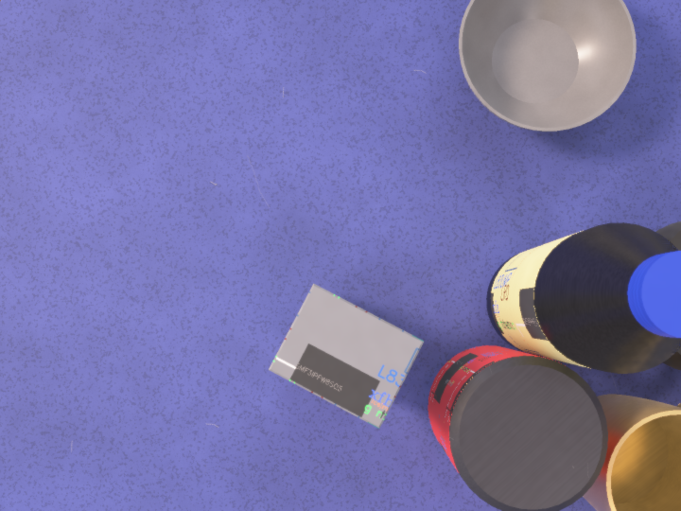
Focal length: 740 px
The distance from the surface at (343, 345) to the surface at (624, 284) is 0.12m.
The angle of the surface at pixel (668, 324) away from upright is 90°.
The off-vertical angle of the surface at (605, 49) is 44°.
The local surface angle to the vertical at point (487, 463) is 90°.
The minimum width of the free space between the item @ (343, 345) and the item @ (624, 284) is 0.05m.
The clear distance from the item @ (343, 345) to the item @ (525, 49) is 0.14m.
